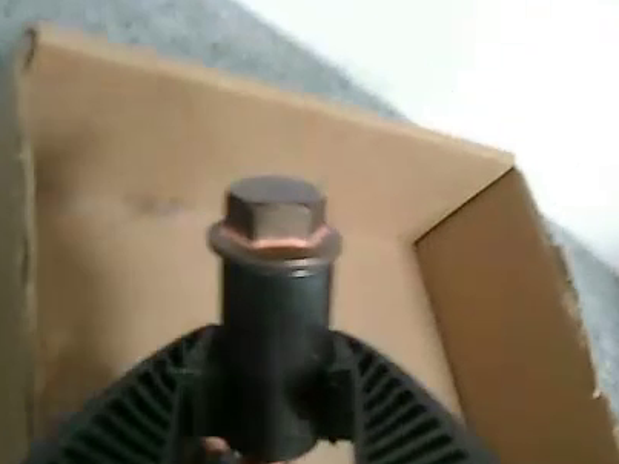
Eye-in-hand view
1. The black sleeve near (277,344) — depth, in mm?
105
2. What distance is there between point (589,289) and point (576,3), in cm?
14
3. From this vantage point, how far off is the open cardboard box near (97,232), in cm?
18
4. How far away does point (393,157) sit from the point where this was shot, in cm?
21
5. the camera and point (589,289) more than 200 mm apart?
Yes
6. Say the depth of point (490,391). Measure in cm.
22
